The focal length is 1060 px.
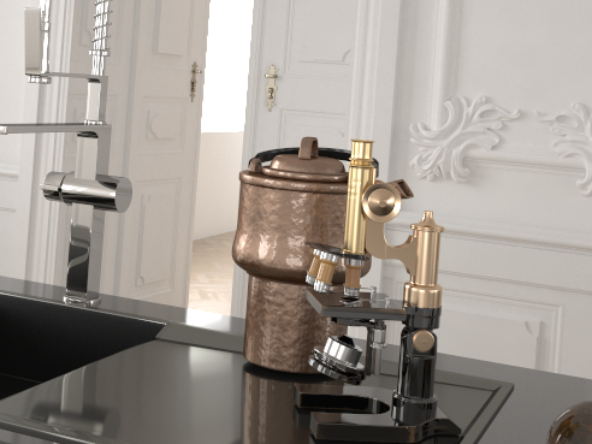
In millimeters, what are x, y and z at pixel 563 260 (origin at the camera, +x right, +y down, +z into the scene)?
(883, 119, 3668)

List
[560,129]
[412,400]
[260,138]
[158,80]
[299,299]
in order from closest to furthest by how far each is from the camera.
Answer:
[412,400] → [299,299] → [560,129] → [260,138] → [158,80]

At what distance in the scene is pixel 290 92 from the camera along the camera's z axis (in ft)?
15.0

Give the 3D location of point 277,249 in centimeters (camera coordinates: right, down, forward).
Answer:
(-2, 3, 128)

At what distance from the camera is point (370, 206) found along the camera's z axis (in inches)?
43.8

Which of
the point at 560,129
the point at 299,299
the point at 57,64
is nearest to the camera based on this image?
the point at 299,299

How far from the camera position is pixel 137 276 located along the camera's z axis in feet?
16.7

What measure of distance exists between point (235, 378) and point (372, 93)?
8.70 feet

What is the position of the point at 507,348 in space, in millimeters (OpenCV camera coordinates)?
(708, 417, 3766)

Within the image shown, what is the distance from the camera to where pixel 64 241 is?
453 centimetres

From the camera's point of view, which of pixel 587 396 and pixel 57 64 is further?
pixel 57 64

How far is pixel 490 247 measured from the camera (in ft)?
12.3

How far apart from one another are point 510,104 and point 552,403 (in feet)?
8.26

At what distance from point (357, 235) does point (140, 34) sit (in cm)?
389

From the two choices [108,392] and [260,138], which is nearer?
[108,392]

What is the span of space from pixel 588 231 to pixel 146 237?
7.26 feet

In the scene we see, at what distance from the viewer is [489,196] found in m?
3.75

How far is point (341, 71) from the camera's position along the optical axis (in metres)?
4.49

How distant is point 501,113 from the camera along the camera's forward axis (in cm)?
369

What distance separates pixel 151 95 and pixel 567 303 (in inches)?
87.1

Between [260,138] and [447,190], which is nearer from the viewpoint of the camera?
[447,190]

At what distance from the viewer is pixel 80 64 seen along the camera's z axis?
4.43m

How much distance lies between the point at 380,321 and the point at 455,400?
0.22 metres
